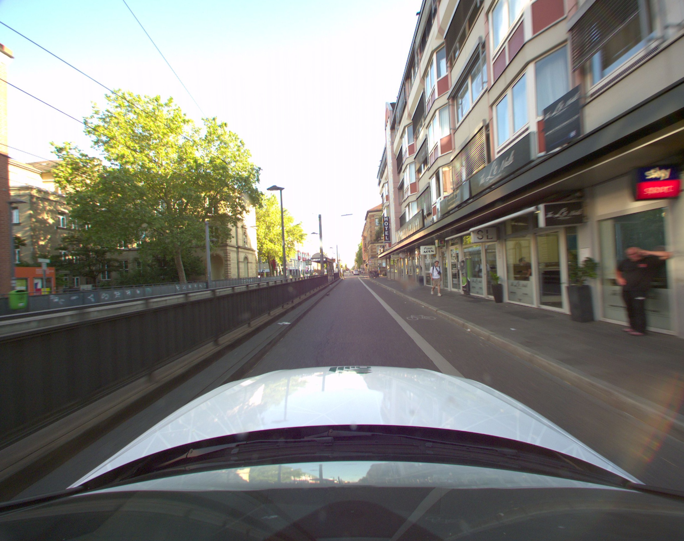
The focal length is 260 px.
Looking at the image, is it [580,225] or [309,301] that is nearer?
[580,225]

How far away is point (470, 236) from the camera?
9.20m

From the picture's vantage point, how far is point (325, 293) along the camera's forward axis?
54.7ft

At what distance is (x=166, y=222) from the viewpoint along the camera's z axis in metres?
24.8

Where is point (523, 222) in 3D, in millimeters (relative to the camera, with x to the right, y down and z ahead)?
(5487, -1418, 7943)

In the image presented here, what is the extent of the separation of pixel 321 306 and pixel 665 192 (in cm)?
989

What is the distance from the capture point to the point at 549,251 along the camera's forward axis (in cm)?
1147

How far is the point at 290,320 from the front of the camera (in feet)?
24.0

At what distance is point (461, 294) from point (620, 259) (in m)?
7.56

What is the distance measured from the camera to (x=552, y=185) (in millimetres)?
5666

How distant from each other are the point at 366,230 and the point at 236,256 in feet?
147

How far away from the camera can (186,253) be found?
32.0m

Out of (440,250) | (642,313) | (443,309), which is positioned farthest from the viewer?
(440,250)

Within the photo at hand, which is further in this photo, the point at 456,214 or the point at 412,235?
the point at 412,235

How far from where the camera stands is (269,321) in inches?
264

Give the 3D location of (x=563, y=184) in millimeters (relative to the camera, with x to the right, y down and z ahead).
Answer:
(4711, -1815, 5557)

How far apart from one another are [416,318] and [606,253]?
458 cm

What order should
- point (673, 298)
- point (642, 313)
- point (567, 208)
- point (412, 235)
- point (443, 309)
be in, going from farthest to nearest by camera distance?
point (412, 235)
point (443, 309)
point (567, 208)
point (642, 313)
point (673, 298)

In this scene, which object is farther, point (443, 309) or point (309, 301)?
point (309, 301)

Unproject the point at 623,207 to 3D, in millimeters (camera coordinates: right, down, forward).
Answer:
(5443, -1190, 5031)

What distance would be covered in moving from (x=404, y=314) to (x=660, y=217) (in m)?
5.92

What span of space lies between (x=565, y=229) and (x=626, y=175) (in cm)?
252

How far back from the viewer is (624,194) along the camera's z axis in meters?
4.35
